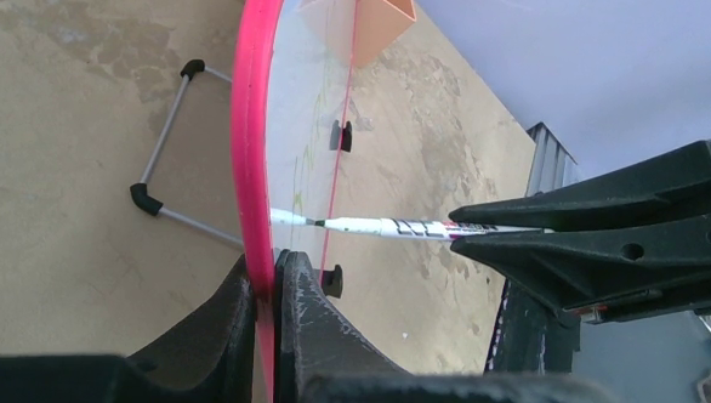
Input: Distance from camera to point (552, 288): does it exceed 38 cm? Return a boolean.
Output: False
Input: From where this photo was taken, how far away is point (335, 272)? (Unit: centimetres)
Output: Maybe 42.8 cm.
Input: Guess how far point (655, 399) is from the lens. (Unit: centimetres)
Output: It's 72.4 cm away.
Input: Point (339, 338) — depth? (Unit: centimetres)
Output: Its depth is about 8.9 cm.
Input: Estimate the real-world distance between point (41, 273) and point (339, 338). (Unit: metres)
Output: My estimate is 0.263 m.
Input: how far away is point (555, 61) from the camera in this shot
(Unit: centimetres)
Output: Around 86.4 cm.
